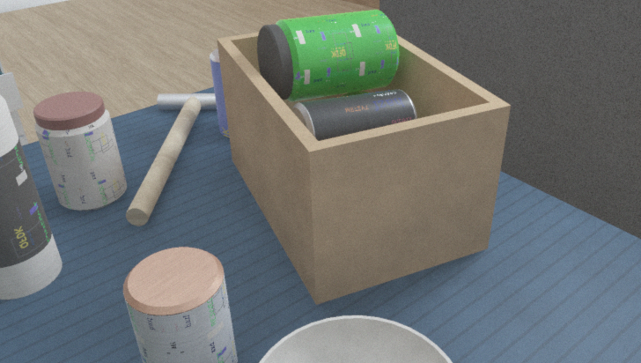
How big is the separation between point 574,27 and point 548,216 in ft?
1.18

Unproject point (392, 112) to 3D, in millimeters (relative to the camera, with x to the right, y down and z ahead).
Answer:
(73, -70, 593)

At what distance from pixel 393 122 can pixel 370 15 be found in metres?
0.14

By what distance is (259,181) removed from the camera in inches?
26.59

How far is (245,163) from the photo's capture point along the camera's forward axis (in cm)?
72.5

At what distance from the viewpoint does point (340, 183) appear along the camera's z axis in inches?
19.83

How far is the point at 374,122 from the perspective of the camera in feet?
1.92

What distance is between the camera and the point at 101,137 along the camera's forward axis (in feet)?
2.21

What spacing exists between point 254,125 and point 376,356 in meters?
0.28

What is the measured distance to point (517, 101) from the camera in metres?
1.01

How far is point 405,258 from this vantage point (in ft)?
1.92

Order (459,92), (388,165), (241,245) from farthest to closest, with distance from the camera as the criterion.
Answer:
(241,245) → (459,92) → (388,165)

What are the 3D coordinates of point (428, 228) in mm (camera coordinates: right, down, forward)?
(106, 46, 576)

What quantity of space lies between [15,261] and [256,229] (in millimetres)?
241

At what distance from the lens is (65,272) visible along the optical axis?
61.8 centimetres

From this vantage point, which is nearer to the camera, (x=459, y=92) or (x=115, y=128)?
(x=459, y=92)

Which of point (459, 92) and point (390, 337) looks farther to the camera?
point (459, 92)
